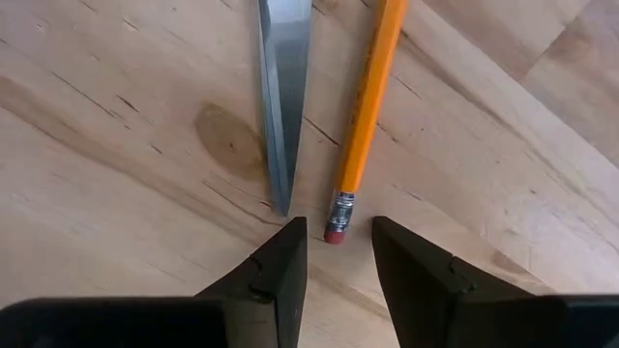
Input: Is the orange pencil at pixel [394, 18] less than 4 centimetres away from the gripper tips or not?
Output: No.
